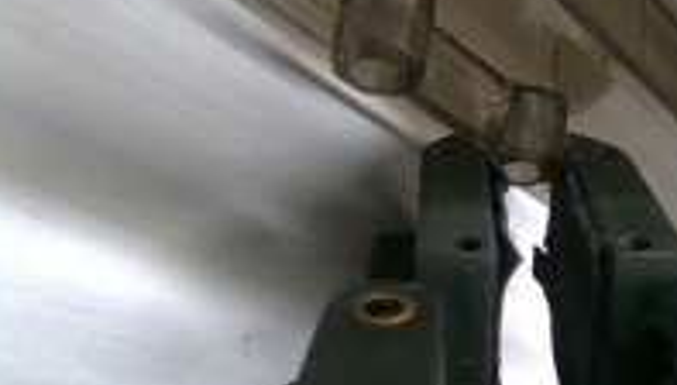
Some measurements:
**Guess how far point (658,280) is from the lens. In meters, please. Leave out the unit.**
0.072

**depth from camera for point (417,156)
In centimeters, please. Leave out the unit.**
9.7

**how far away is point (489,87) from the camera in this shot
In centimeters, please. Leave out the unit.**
9.1

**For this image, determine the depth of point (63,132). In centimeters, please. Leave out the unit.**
7.7

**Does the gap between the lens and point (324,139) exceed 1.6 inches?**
Yes.

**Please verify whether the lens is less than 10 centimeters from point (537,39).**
Yes.

